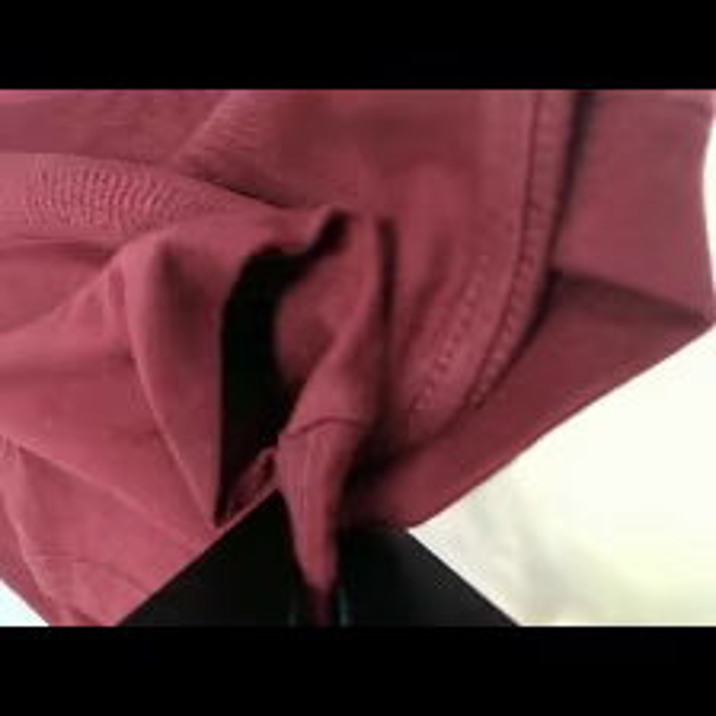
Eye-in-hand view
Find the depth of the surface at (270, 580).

About 112 mm.

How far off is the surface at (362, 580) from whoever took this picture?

About 113 mm.

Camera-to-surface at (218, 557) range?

About 120 mm.

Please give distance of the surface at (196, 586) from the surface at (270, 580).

About 11 mm.

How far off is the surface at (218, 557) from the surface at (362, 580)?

About 24 mm.

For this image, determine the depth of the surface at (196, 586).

About 110 mm.

